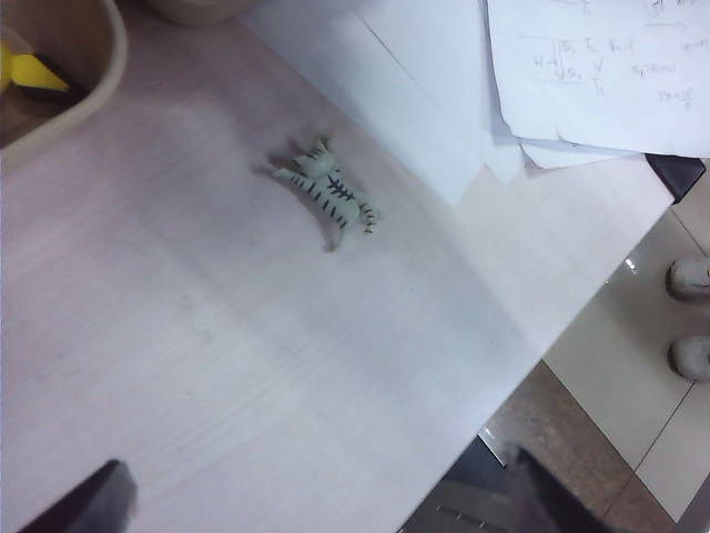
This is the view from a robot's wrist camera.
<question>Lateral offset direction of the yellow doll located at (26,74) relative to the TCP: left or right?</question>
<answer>left</answer>
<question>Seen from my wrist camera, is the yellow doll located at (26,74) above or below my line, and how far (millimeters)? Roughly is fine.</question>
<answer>47 up</answer>
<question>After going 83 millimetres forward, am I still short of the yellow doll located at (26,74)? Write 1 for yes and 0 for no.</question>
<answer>1</answer>
